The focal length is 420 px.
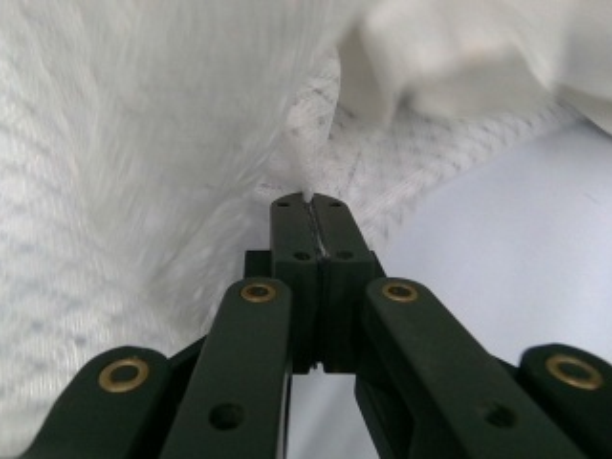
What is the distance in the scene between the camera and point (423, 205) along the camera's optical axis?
13.7 centimetres

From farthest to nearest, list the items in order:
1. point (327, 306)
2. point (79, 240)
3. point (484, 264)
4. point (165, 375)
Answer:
point (484, 264) → point (79, 240) → point (327, 306) → point (165, 375)

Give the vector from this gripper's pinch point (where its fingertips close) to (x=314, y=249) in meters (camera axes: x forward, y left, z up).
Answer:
(-0.027, 0.001, 0.002)

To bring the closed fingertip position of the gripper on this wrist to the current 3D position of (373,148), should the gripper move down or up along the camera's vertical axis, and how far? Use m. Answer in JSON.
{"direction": "up", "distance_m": 0.035}

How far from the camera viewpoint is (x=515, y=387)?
2.11 inches

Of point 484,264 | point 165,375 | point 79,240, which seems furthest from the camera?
point 484,264

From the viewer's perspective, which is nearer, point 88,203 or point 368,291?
point 368,291

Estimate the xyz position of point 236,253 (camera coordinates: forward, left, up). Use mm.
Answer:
(119, 20, -7)

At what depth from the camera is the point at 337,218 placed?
9.9cm

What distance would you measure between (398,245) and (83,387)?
0.313 ft

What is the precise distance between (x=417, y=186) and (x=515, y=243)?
0.037m

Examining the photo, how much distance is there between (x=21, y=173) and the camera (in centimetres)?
10.1

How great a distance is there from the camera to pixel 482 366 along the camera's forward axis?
5.7cm

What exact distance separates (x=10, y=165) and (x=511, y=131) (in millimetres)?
161

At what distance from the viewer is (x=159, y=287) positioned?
11.1 cm

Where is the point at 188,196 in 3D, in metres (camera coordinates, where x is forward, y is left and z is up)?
(0.118, 0.034, 0.010)

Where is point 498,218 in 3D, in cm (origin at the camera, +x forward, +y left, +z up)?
(14.4, -6.4, 0.4)

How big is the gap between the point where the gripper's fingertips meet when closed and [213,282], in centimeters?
3.0

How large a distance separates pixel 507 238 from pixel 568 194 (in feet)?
0.103

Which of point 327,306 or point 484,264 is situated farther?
point 484,264

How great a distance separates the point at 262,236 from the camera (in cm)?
12.2

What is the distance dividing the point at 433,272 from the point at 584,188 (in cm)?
7.3

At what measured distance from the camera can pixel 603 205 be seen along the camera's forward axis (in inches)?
5.90

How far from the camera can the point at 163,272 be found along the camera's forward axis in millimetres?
113

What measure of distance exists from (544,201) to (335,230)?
0.095 meters

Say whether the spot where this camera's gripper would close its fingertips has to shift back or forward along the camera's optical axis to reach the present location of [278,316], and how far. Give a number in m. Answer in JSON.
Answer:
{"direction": "back", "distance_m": 0.046}
